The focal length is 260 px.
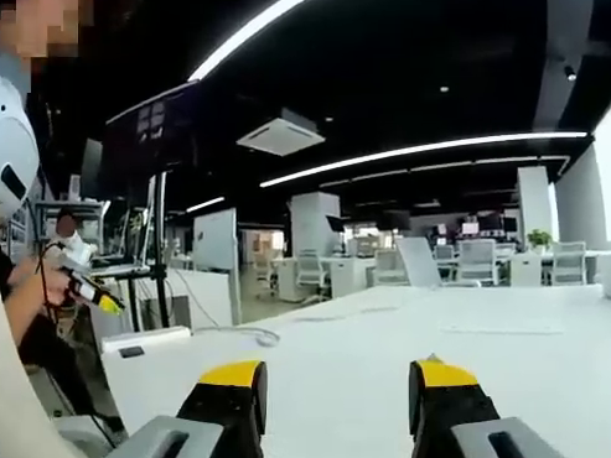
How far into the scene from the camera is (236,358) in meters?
0.421

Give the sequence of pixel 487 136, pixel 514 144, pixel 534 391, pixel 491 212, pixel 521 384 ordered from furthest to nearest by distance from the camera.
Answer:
pixel 491 212 > pixel 514 144 > pixel 487 136 > pixel 521 384 > pixel 534 391

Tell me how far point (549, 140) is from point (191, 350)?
17.735ft

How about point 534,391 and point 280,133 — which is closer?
point 534,391

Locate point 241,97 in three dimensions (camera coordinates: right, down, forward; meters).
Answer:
(-0.812, -1.589, 2.812)

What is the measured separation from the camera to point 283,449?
0.183m

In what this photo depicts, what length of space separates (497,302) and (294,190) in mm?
4462

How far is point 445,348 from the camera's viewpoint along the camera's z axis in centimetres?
39.8

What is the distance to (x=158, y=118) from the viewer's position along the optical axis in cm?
89.4

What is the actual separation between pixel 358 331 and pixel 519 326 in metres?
0.389

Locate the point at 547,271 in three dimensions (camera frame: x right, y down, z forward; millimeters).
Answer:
(2815, 459, 2059)

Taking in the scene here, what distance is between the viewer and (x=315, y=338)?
533mm

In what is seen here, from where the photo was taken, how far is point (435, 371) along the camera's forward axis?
80mm

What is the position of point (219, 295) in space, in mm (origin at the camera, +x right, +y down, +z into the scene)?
(-730, 543, 2074)

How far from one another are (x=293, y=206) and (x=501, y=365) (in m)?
4.660

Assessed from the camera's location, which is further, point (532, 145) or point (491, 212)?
point (491, 212)

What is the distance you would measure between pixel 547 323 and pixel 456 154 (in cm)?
456.0

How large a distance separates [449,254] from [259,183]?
13.267 feet

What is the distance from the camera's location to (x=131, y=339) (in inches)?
17.06

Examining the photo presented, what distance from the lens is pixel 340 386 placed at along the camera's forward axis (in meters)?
0.314

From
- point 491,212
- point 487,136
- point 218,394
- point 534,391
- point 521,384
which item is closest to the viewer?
point 218,394

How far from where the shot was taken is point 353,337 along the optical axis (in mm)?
524

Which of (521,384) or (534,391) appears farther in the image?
(521,384)
